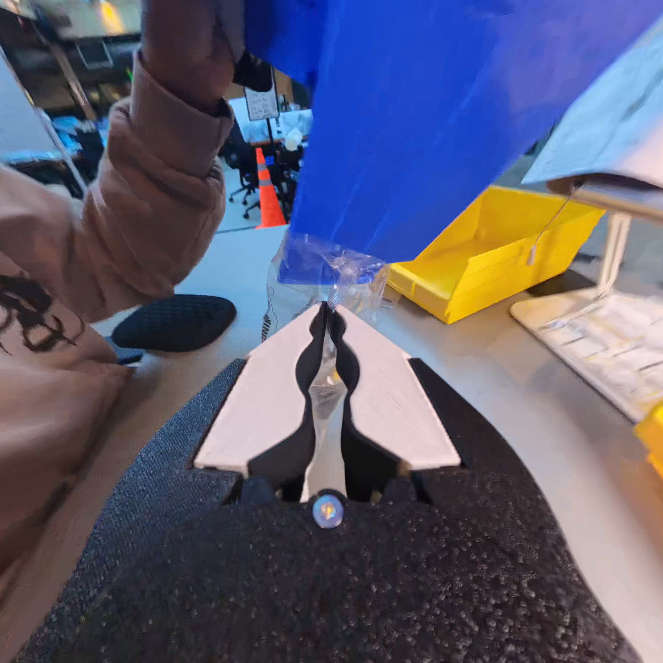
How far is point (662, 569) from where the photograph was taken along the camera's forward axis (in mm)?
180

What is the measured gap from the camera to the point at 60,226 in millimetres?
298

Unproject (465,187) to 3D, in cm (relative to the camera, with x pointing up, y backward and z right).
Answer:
(6.8, -13.2, 6.4)

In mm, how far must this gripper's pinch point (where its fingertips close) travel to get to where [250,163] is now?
3552

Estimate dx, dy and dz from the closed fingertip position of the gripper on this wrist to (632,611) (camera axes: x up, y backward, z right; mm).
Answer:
(-182, -14, 181)

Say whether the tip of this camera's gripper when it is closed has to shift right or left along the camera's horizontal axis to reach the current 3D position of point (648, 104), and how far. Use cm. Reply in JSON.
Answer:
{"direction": "right", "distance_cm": 26.5}

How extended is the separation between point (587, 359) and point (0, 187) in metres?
0.630

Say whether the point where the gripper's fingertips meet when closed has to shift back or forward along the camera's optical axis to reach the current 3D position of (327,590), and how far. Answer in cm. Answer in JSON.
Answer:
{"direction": "back", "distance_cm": 11.0}

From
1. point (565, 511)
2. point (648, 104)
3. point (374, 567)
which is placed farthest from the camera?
point (648, 104)

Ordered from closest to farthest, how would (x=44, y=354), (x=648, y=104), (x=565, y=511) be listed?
1. (x=565, y=511)
2. (x=648, y=104)
3. (x=44, y=354)

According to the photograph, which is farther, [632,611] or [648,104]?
[648,104]

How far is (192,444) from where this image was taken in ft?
0.221

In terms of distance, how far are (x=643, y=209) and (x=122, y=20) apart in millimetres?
7742

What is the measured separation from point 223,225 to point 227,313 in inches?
127.66

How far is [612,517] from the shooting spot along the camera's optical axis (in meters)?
0.203

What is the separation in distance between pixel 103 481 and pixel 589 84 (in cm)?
40.6

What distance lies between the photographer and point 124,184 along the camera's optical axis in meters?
0.259

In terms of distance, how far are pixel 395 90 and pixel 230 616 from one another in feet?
0.401

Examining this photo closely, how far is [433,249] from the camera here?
21.85 inches

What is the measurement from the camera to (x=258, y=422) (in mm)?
73

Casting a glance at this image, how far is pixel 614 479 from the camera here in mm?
222

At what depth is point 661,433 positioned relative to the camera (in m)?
0.203

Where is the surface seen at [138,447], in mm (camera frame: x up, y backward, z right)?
(-117, -281, -195)

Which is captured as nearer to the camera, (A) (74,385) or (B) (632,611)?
(B) (632,611)

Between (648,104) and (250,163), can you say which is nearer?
(648,104)

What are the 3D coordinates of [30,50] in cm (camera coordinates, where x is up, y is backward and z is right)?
(452.0, -447.0, -484.2)

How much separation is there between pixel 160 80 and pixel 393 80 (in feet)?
0.764
